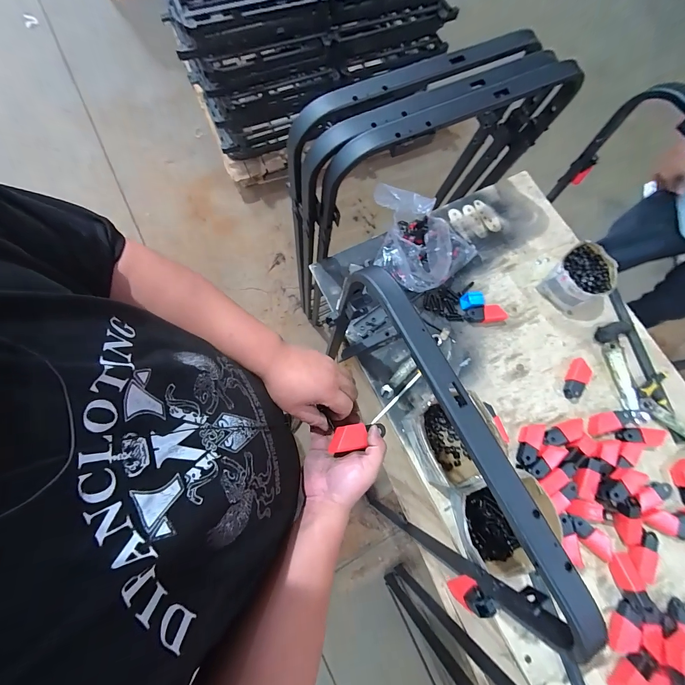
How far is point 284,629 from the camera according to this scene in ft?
1.02

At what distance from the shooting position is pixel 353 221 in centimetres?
173.7

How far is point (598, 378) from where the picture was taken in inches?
27.89

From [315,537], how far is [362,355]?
1.231 ft

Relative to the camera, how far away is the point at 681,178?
824 mm

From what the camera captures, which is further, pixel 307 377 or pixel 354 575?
pixel 354 575

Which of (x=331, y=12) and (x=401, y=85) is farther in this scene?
(x=331, y=12)

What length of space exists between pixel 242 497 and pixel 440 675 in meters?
1.64

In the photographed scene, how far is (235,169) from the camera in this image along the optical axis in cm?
160.2

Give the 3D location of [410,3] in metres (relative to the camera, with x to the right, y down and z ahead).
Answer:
(0.278, -1.388, 1.292)

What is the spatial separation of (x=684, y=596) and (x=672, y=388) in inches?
16.09

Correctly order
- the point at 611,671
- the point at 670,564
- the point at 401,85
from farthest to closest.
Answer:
the point at 670,564 > the point at 611,671 > the point at 401,85

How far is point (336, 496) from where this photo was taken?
398 millimetres

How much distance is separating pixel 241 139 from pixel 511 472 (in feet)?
5.74

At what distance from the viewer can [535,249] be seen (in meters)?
0.78

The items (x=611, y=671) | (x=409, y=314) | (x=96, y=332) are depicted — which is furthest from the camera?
(x=611, y=671)

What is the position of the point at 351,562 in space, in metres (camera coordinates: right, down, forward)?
(0.035, 0.892, 1.281)

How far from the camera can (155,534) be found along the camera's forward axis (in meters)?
0.21

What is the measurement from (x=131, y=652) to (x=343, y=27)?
1.78m

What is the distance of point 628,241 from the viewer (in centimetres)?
102.3

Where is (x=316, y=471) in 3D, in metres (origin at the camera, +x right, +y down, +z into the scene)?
(-0.035, 0.175, 0.427)

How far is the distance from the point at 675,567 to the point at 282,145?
2011mm

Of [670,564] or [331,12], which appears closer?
[670,564]
